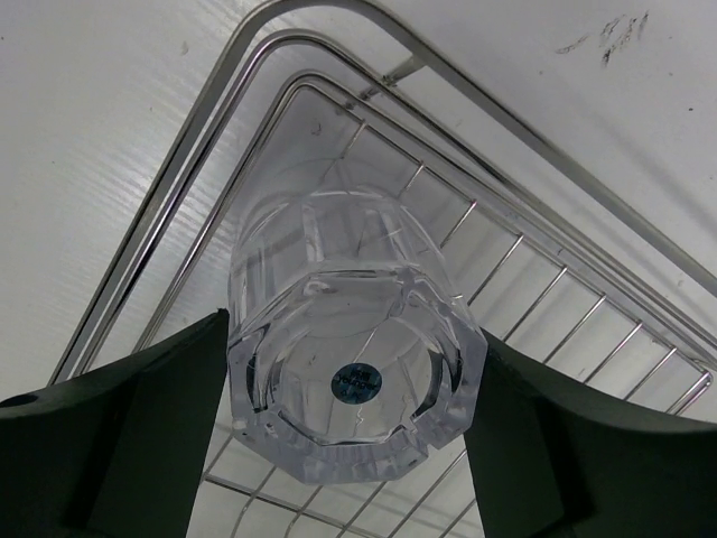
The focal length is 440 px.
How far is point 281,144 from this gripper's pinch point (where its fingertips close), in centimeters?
9.1

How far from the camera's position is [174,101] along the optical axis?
18.2 centimetres

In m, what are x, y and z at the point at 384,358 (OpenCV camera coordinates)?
(0.007, 0.022, 0.113)

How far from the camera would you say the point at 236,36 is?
175 mm

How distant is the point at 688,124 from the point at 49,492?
0.912 ft

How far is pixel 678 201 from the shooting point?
0.230 metres

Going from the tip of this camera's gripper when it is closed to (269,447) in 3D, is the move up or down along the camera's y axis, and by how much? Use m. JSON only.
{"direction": "down", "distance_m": 0.028}

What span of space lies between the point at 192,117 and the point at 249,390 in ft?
0.424

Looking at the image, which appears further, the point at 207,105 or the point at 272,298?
the point at 207,105

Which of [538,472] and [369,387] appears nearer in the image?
[538,472]

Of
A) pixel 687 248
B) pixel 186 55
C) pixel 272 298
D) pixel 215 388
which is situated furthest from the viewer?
pixel 687 248

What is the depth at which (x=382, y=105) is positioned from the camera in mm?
193

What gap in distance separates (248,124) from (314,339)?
119 millimetres

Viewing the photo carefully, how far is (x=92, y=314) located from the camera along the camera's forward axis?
21.4 cm

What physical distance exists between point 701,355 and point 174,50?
34.2 cm

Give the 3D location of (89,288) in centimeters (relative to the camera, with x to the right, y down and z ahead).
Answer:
(-12.8, 0.8, 20.9)

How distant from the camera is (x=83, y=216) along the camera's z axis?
0.195 meters

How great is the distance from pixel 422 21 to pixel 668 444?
0.182 meters

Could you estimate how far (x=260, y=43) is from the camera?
17.7 cm

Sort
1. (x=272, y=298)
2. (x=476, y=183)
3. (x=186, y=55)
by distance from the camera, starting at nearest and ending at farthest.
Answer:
(x=272, y=298) → (x=186, y=55) → (x=476, y=183)

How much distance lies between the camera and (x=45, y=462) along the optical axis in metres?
0.061

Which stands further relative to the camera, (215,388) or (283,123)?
(283,123)

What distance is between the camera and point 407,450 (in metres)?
0.119

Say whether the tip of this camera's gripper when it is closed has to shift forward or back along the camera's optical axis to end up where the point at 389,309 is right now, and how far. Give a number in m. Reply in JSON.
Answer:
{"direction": "back", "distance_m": 0.042}

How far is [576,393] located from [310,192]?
0.149m

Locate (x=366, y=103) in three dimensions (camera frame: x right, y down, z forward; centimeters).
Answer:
(0.4, -7.4, 19.2)

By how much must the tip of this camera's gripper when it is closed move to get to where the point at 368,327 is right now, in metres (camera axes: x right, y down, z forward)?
(0.009, -0.004, -0.040)
